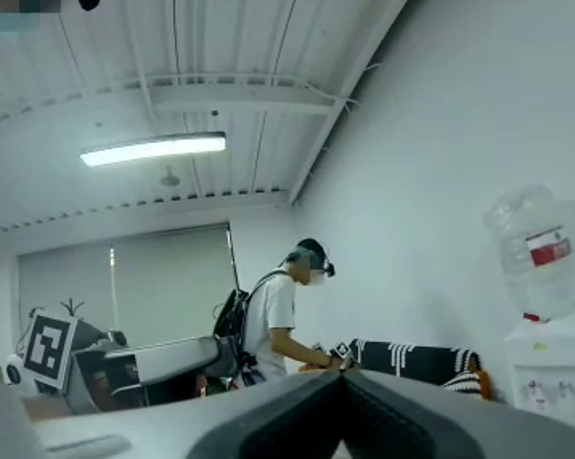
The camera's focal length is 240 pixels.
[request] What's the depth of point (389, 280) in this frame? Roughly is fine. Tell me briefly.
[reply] Depth: 1.7 m.
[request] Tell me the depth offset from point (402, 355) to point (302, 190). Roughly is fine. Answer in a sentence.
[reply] I'd say 2.0 m.
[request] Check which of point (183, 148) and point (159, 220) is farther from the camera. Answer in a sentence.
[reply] That would be point (159, 220).
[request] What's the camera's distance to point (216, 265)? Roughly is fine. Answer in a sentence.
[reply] It's 3.5 m away.
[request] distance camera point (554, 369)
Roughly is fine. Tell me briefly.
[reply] 0.4 m, roughly.
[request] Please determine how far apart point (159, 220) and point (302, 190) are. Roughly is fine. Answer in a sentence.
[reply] They're about 2.1 m apart.
